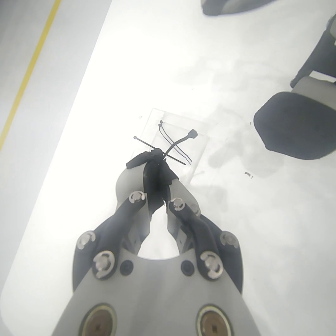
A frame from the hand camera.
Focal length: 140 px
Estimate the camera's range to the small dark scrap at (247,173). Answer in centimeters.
about 21.6 centimeters
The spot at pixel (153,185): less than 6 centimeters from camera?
no
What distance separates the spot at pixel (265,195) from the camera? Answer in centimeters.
about 20.7 centimeters
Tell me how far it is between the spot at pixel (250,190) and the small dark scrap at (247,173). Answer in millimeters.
about 25 millimeters
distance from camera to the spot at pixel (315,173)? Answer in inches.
about 7.7 inches
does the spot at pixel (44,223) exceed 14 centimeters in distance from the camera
yes
